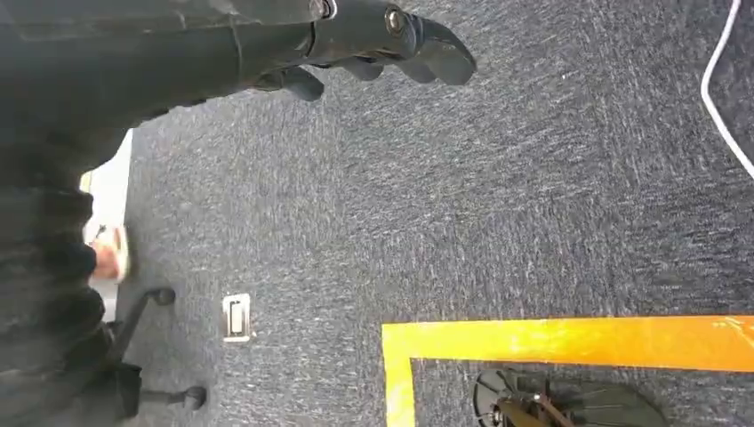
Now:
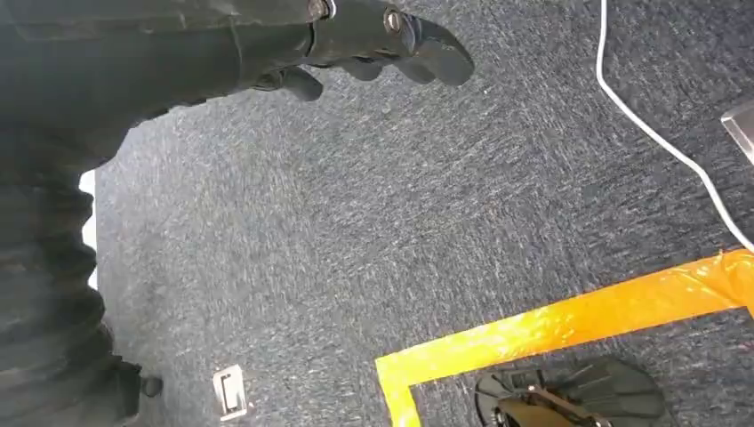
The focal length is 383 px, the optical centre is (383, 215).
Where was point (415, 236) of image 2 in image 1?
[450, 214]
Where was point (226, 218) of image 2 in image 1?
[260, 149]
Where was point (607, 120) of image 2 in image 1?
[698, 139]
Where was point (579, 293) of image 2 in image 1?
[611, 314]
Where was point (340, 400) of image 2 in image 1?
[340, 353]
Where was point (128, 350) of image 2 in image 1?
[147, 253]
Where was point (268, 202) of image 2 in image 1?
[305, 143]
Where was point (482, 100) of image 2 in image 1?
[557, 85]
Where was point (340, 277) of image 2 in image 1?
[363, 236]
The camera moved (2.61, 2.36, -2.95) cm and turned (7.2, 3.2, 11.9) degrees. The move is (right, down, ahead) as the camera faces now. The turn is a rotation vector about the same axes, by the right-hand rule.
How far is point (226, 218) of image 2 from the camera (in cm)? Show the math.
In image 1: (260, 149)
Lens distortion: small
Without the rotation = (260, 149) rotated by (-7.2, -3.2, -11.9) degrees = (231, 226)
Parallax in y = 226 - 218 = 8 px, too small to triangulate
Depth ≈ 108.9 cm
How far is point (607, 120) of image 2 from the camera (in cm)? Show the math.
In image 1: (698, 139)
Lens distortion: small
Without the rotation = (698, 139) rotated by (-7.2, -3.2, -11.9) degrees = (641, 133)
Parallax in x = 641 - 607 = 34 px
Pixels from centre = 641 - 383 = 258 px
Depth = (focal length * move right - pixels from centre * move ahead) / parallax = (383 * 2.61 - 258 * (-2.95)) / 34 = (999.63 - (-761.1)) / 34 = 1760.73 / 34 = 51.8 cm
